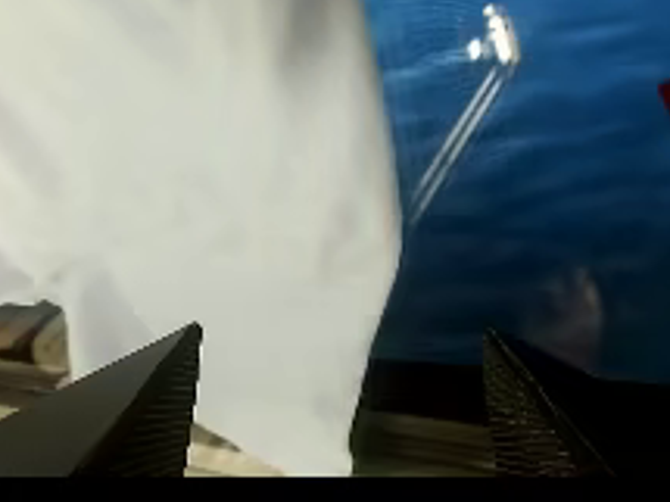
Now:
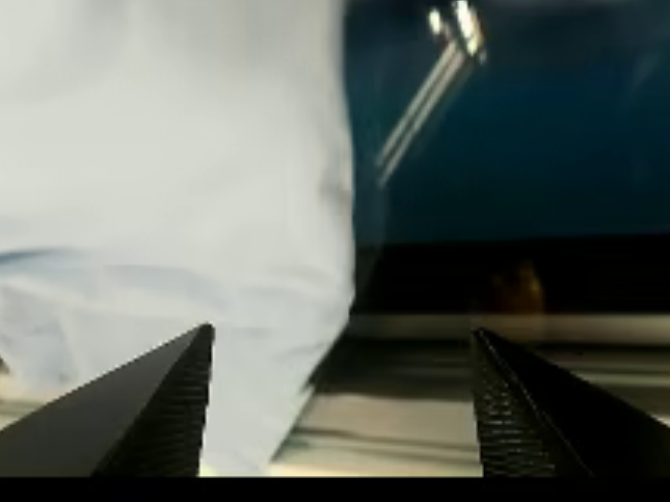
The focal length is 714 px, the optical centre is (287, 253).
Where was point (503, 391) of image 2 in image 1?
on the gripper
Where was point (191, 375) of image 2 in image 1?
on the gripper
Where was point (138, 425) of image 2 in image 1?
on the gripper
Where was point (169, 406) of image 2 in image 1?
on the gripper
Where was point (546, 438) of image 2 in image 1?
on the gripper
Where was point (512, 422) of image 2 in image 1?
on the gripper
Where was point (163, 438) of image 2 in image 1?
on the gripper
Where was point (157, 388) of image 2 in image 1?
on the gripper
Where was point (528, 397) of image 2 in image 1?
on the gripper
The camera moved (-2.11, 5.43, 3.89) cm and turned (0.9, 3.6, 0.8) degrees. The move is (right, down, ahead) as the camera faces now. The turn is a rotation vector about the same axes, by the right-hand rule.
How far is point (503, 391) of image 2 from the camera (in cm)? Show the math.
In image 1: it moves with the camera, so can't triangulate
Estimated depth: about 14.9 cm
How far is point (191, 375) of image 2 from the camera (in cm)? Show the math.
In image 1: it moves with the camera, so can't triangulate
Estimated depth: about 16.4 cm
